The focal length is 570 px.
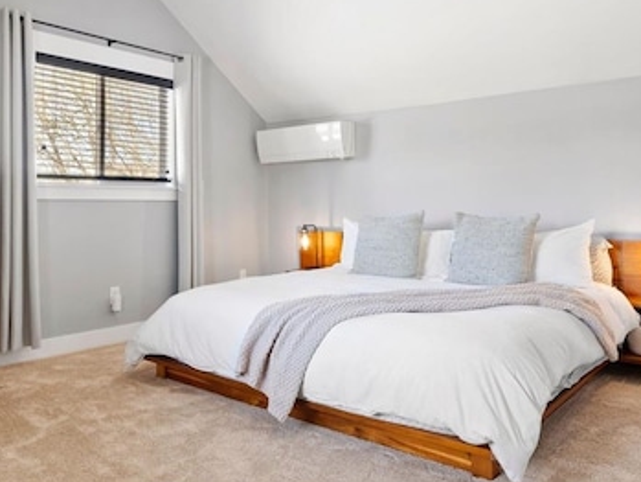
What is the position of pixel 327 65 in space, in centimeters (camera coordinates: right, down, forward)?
(4, -138, 445)

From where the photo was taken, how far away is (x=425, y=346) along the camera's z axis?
2.23 metres

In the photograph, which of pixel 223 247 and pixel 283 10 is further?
pixel 223 247

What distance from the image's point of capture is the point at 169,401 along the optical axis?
9.46ft

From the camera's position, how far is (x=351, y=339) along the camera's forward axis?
240 cm

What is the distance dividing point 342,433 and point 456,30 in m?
2.64

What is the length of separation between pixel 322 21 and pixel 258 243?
6.99 feet

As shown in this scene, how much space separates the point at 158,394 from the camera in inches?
118

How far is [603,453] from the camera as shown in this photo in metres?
2.43

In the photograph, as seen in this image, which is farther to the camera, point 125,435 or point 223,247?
point 223,247

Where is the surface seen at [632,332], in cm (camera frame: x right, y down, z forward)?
(173, 51, 346)

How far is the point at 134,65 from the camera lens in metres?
4.18

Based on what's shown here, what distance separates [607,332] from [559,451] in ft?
2.48

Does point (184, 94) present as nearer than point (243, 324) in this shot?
No

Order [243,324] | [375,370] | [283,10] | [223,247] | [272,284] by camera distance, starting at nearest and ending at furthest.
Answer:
1. [375,370]
2. [243,324]
3. [272,284]
4. [283,10]
5. [223,247]

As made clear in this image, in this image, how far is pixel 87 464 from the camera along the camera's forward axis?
2.15m

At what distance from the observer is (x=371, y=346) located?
92.0 inches

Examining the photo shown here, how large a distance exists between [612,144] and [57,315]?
149 inches

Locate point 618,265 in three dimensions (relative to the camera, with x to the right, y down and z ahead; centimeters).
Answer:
(182, 15, 379)

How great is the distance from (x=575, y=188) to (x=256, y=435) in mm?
2697

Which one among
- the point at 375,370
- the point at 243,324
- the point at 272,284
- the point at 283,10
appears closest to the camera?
the point at 375,370

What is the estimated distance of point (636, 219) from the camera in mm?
3768

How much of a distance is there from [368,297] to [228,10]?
8.48ft
